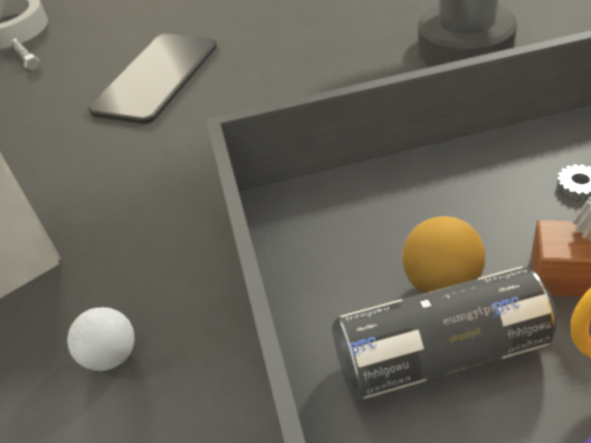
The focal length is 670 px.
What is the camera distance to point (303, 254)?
0.519 m

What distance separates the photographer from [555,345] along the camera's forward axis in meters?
0.428

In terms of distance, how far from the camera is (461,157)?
57.8cm

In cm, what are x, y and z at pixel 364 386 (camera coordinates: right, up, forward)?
(4.1, -9.8, 39.0)

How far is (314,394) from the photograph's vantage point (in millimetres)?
427

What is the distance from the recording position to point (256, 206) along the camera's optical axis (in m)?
0.567

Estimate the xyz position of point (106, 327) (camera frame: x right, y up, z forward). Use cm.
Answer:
(-12.4, -7.0, 44.4)

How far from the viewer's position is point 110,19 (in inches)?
33.84

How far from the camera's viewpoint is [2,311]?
0.522 meters

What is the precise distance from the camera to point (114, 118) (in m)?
0.692

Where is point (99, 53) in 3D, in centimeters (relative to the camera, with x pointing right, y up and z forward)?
(-22.5, 19.4, 80.0)

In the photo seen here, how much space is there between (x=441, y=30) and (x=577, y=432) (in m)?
0.432

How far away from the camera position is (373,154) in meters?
0.590
